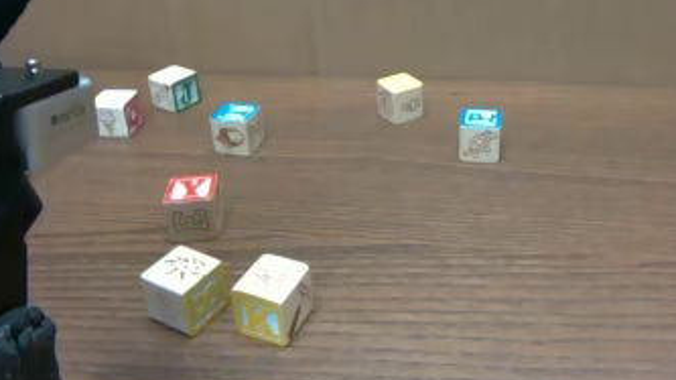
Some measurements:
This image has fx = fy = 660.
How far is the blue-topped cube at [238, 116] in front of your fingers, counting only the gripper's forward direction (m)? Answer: 0.381 meters
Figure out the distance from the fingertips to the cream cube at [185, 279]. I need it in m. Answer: 0.270 meters
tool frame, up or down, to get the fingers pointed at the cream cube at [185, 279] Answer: down
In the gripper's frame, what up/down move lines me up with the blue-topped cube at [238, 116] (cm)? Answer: down by 14.7 centimeters
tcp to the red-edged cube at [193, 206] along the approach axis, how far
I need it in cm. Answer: 26.8 centimeters
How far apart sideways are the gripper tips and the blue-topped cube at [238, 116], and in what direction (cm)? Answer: left by 12.8 centimeters
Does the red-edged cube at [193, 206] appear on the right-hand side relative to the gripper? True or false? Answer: false
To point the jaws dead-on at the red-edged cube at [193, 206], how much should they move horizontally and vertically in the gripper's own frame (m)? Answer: left by 0.129 meters and down by 0.154 meters
